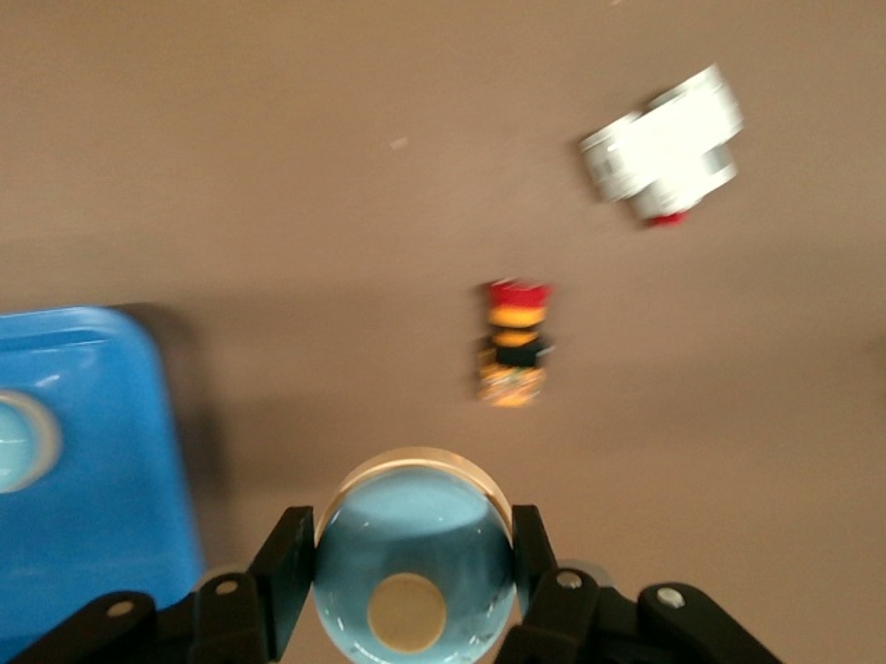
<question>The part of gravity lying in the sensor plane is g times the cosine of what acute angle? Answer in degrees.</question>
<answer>80°</answer>
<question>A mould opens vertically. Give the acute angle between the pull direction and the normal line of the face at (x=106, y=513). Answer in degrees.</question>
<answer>1°</answer>
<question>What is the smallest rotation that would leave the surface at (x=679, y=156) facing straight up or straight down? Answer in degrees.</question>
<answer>1°</answer>
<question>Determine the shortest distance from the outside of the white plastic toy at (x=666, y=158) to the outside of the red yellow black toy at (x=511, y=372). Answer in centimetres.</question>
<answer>7.2 cm</answer>
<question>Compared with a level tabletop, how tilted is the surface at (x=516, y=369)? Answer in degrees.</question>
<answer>1°</answer>
